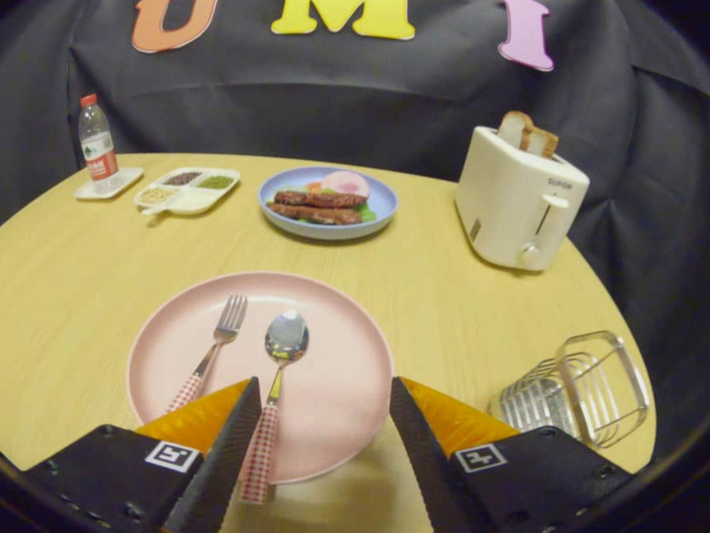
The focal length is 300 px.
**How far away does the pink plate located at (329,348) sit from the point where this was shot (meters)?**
0.240 meters

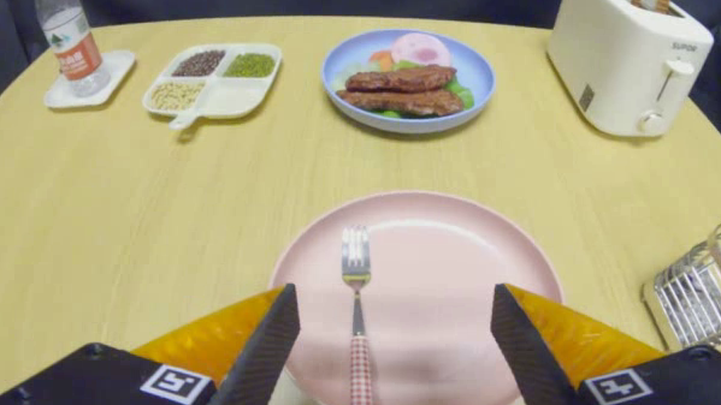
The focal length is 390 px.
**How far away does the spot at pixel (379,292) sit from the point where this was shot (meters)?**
0.280 meters

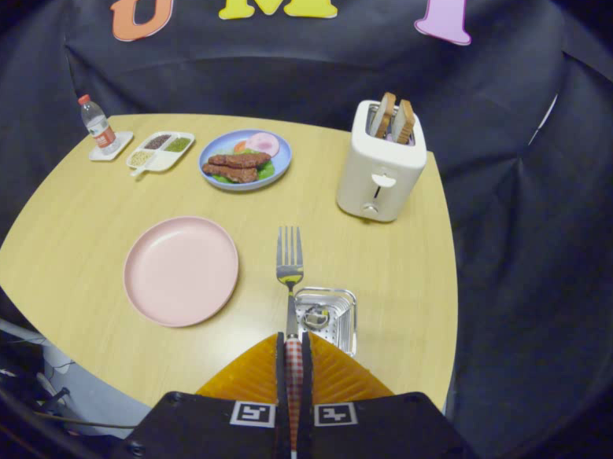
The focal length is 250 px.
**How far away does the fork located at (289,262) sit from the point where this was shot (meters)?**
0.199 meters

